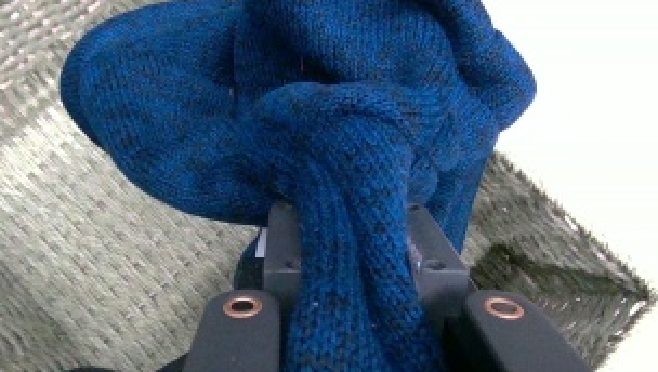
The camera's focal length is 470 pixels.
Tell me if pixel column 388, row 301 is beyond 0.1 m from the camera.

no

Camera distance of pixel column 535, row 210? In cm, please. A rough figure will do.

24 cm

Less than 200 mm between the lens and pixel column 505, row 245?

no

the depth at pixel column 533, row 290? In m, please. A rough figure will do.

0.32 m

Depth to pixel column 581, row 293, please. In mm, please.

268 mm

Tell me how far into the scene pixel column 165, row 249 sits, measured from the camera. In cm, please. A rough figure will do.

32 cm

